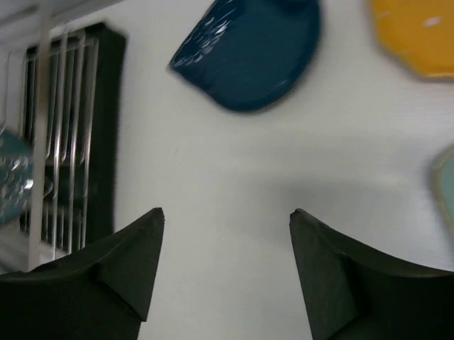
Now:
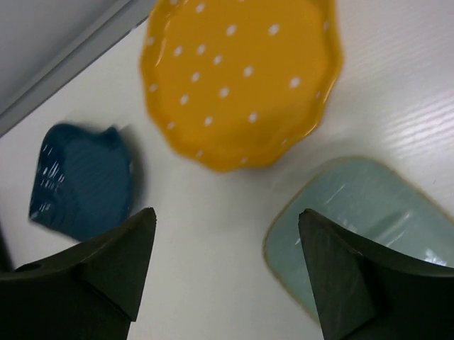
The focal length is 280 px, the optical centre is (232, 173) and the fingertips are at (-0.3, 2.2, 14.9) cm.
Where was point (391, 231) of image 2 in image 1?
out of view
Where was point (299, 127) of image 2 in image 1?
out of view
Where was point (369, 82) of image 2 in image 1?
out of view
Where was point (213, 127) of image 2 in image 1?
[433, 30]
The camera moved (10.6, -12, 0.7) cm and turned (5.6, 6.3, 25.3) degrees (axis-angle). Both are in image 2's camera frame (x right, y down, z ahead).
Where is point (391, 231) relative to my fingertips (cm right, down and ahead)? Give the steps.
In image 1: out of view, so can't triangulate
Estimated depth ~ 20.0 cm
Right of the camera ~ 11.5 cm
Down from the camera ~ 4.2 cm
Offset = (right, down, depth) - fingertips = (11.5, 4.2, 20.0) - (-0.3, 2.2, 14.9) = (11.8, 2.0, 5.1) cm
If I closed now, would that point be between the fingertips? no
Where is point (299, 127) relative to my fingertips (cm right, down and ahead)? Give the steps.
In image 1: out of view, so can't triangulate
Estimated depth ~ 24.0 cm
Right of the camera = (x - centre x) * depth / focal length = (299 - 232) * 24.0 / 280 = 5.7 cm
Down from the camera = (y - centre y) * depth / focal length = (127 - 173) * 24.0 / 280 = -3.9 cm
Offset = (right, down, depth) - fingertips = (5.7, -3.9, 24.0) - (-0.3, 2.2, 14.9) = (6.0, -6.1, 9.1) cm
If I closed now, would that point be between the fingertips? no
